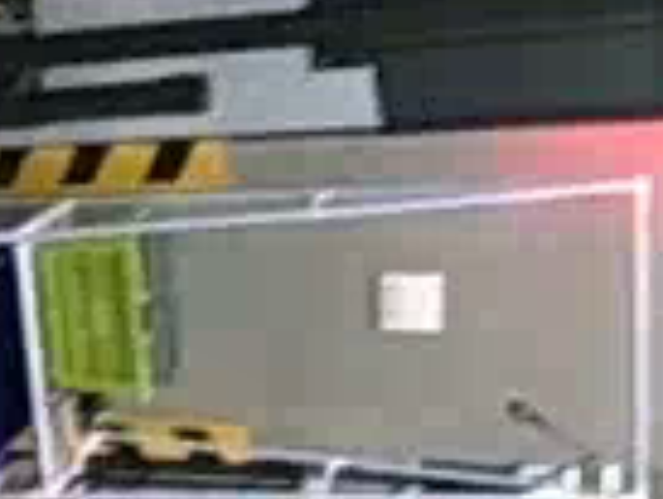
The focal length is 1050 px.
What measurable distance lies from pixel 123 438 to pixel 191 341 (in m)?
0.273

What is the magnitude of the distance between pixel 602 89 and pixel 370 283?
0.893 meters

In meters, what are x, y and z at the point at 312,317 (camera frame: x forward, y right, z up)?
(2.264, -0.050, -0.143)

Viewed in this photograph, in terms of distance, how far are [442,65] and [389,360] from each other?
38.57 inches

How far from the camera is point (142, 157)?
7.204ft

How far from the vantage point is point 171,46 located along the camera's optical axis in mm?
1362

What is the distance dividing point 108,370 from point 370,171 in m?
0.662

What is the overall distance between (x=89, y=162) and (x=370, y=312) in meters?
0.675

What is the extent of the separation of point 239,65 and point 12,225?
23.18 inches

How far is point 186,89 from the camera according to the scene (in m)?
1.657

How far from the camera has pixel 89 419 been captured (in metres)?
2.123

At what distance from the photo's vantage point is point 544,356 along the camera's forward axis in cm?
222.1

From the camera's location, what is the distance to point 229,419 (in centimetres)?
234.9

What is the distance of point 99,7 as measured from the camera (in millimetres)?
2167

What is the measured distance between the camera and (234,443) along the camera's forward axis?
7.632 feet

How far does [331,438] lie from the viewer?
2.326m

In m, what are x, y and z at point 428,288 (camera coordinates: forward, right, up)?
(2.209, 0.185, -0.077)

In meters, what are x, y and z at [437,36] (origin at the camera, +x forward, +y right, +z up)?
(1.339, 0.126, 0.265)
